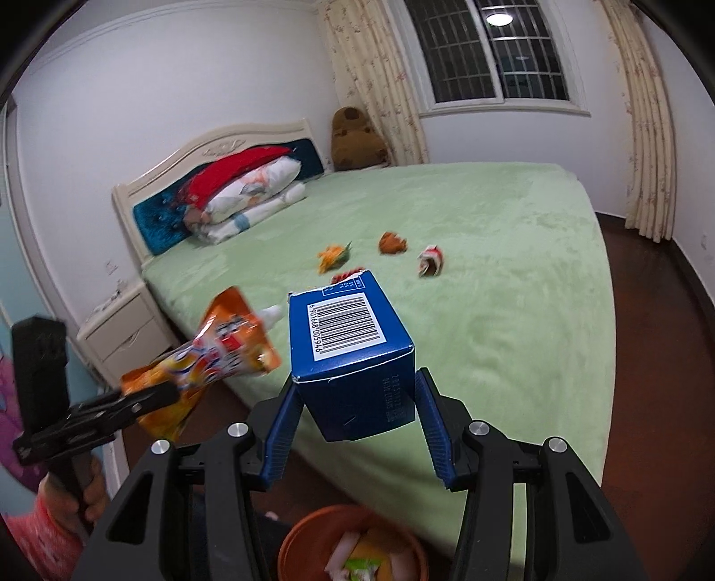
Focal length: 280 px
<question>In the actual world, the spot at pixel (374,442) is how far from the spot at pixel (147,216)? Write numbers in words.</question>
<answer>One hundred eighty-four centimetres.</answer>
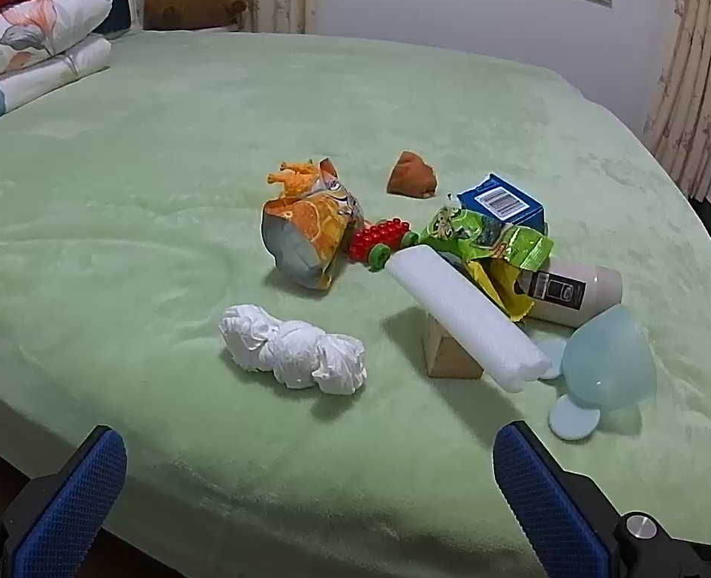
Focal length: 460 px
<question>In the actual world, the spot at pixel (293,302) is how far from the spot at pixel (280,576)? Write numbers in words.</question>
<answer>Twenty centimetres.</answer>
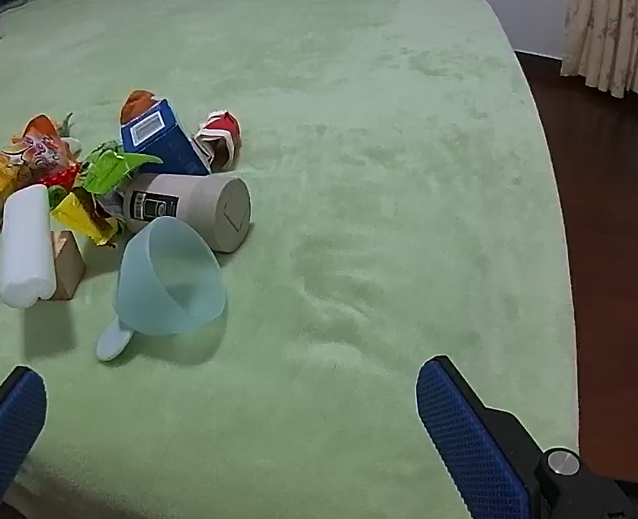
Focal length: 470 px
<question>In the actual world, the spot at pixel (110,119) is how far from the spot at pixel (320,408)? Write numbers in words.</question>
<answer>Forty-six centimetres.</answer>
